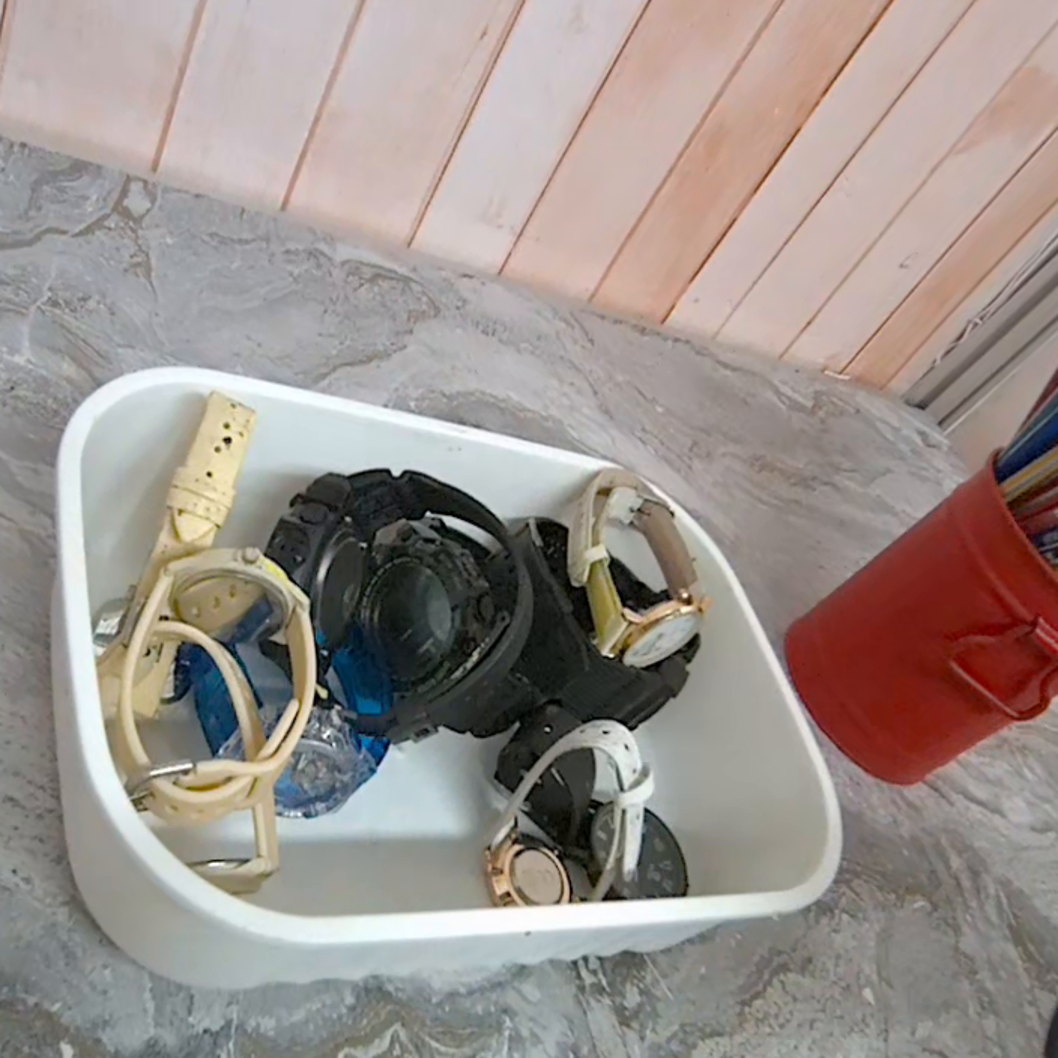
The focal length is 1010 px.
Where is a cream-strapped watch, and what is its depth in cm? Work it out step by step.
Location: (648, 631)
Opposite edges: (598, 474), (665, 659)
Size in pixels = √((665 − 598)² + (659 − 474)²) = 197 px
True size ≈ 6.9 cm
Depth = focal length × true size / size in pixels = 1010 × 6.9 / 197 = 35.4 cm
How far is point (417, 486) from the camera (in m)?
0.303
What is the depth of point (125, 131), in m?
0.454
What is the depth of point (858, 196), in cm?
60.3
